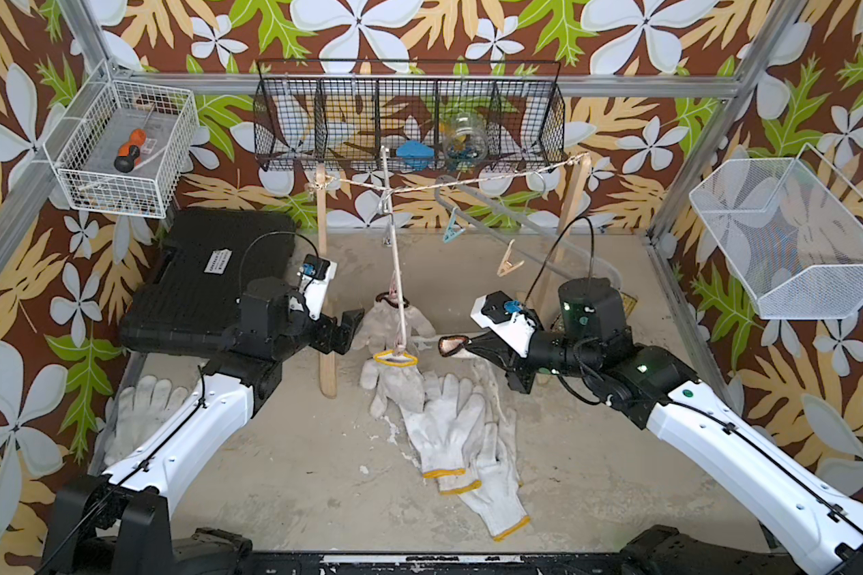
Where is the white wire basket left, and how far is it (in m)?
(124, 145), 0.816 m
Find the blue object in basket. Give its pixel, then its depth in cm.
(413, 153), 95.9 cm
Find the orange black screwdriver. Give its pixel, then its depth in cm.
(129, 154), 81.1 cm
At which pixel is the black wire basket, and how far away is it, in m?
(357, 114), 1.009 m
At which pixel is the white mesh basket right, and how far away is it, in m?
(801, 241), 0.827 m
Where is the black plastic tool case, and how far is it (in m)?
(192, 291), 1.034 m
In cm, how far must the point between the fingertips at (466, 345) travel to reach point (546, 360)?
13.1
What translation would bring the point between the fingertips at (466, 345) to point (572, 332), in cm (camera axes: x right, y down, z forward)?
10.8, -3.3, -13.4
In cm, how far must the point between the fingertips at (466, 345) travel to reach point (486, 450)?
23.7
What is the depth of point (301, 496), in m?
0.851
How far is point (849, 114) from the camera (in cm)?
74.3
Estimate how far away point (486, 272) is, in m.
0.825
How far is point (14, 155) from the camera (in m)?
0.728
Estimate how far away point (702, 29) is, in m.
0.894
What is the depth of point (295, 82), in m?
0.927
